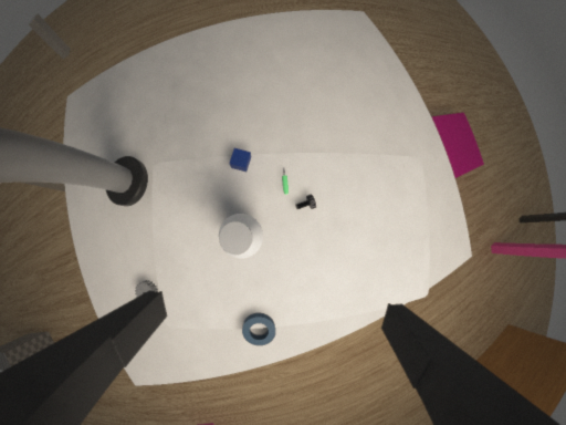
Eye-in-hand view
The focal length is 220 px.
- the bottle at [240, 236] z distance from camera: 19.5 cm
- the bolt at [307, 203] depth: 35.1 cm
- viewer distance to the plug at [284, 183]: 35.6 cm
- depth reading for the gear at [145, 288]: 31.1 cm
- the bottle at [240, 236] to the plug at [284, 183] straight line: 17.9 cm
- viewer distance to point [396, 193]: 38.6 cm
